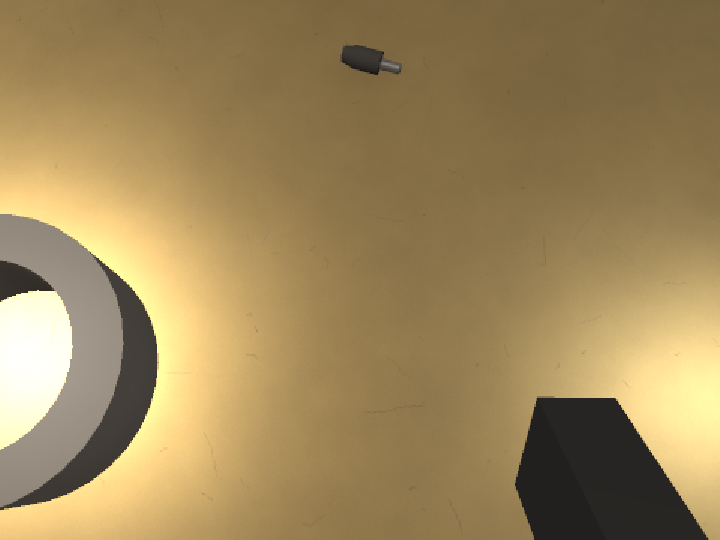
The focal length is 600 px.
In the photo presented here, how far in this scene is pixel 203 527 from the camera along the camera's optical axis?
0.248m

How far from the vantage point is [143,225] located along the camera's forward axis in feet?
0.937

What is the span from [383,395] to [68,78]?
231mm

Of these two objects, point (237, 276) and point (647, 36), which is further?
point (647, 36)

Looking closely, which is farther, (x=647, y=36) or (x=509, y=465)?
(x=647, y=36)

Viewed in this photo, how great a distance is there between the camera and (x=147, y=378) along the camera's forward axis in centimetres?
25.1

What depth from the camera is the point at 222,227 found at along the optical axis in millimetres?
287

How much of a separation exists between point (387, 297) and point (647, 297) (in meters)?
0.121

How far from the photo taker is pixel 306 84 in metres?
0.313

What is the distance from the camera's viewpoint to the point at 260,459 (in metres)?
0.257

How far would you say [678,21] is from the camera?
1.095ft

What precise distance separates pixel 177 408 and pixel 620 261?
21.7cm

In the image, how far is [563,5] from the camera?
1.095 ft

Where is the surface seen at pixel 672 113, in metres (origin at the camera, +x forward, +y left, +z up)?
(0.317, -0.161, 0.081)

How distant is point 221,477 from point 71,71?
223 mm

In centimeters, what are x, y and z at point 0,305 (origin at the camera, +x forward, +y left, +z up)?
(27.1, 16.9, -1.7)
